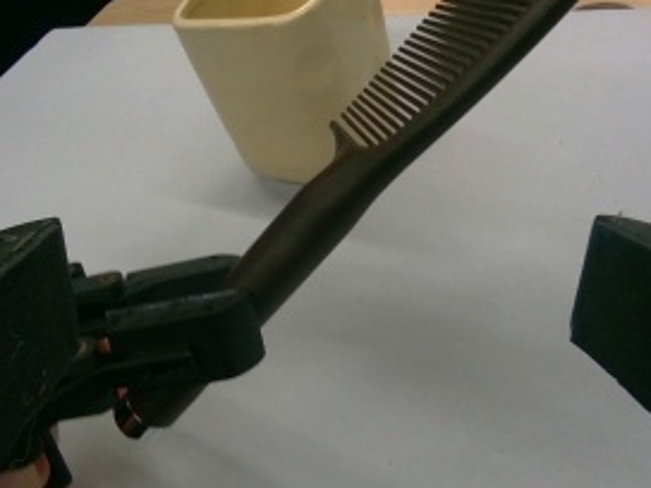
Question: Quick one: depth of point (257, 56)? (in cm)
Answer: 23.2 centimetres.

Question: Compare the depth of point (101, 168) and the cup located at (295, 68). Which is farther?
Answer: Point (101, 168), it's more distant.

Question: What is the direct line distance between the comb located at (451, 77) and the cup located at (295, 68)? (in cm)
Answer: Estimated: 11.7 centimetres.

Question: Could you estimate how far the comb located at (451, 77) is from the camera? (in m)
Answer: Roughly 0.133 metres.

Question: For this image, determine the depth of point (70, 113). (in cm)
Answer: I'd estimate 44.5 centimetres.

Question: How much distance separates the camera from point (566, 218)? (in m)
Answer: Estimated at 0.255 metres.

